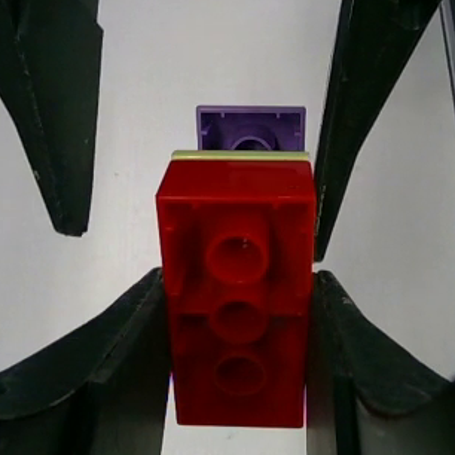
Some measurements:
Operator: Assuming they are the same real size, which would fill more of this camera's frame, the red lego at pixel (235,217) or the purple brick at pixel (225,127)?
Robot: the red lego
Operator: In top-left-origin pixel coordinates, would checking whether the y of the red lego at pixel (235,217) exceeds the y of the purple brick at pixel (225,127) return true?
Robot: yes
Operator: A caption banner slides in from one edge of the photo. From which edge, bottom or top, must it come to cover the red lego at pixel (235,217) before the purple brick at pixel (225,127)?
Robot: bottom
